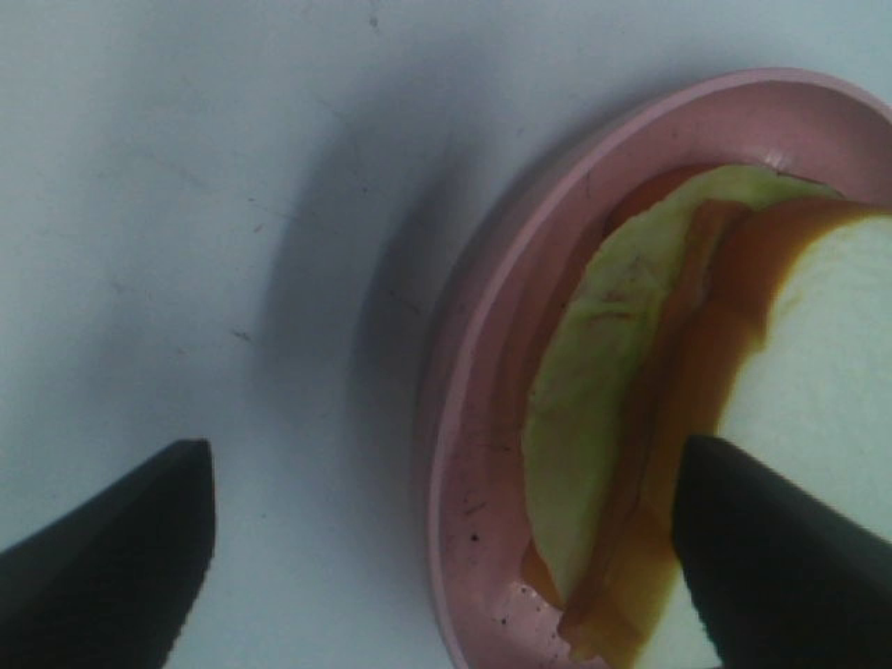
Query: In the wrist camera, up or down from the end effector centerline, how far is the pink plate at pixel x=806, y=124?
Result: 5.0 centimetres up
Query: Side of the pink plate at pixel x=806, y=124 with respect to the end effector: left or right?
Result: right
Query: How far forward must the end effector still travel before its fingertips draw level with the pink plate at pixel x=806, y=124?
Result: 9.5 centimetres
